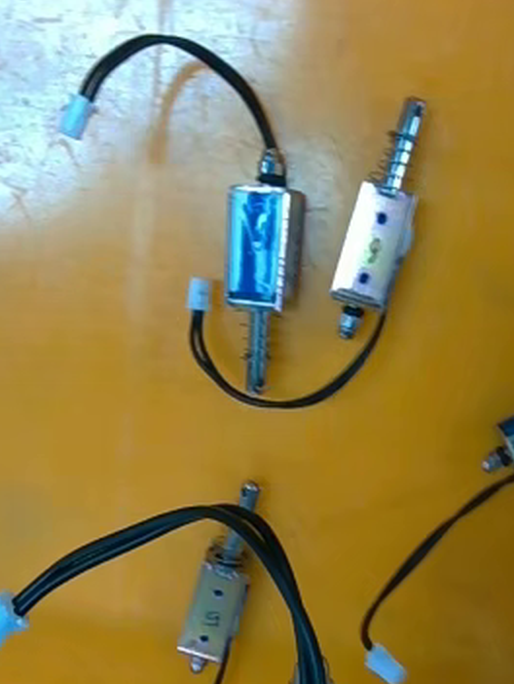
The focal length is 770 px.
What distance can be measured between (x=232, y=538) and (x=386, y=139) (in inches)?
4.58

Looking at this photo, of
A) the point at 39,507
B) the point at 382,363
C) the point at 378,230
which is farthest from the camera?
the point at 39,507

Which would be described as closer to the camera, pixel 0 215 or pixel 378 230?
pixel 378 230

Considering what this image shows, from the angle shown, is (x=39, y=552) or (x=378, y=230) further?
(x=39, y=552)

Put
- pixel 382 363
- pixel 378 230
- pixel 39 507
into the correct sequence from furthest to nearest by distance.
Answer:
pixel 39 507
pixel 382 363
pixel 378 230

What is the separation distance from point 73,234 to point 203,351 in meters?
0.049

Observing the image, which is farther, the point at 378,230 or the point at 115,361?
the point at 115,361

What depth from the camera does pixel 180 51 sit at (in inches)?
7.94

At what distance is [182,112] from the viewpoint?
8.03 inches

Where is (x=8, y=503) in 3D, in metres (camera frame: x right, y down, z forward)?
(-0.073, 0.048, 0.230)

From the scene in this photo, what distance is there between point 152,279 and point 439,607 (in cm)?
12.6

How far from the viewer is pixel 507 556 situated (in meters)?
0.215

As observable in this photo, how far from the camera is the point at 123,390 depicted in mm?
219

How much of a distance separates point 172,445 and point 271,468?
0.096ft

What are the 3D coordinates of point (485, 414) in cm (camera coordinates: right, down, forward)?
(6.4, 2.0, 20.8)

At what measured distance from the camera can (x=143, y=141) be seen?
0.206 metres

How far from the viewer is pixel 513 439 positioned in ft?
0.633

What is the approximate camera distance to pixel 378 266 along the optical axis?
18.9 centimetres

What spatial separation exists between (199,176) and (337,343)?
5.8 centimetres

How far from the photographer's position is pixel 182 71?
0.202m

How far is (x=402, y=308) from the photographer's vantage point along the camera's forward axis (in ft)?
0.675

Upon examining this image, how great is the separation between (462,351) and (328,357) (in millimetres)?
37

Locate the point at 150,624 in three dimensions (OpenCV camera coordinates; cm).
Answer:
(-3.2, 8.7, 23.2)
